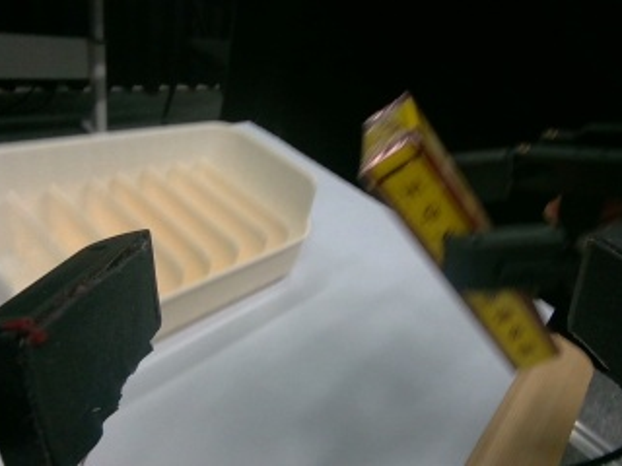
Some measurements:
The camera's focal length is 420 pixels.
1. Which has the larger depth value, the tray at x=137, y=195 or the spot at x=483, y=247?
The tray at x=137, y=195.
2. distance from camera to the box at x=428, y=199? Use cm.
15.2 cm.
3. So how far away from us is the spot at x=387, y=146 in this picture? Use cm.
15.2 cm.
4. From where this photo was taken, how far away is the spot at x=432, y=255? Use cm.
16.2 cm.
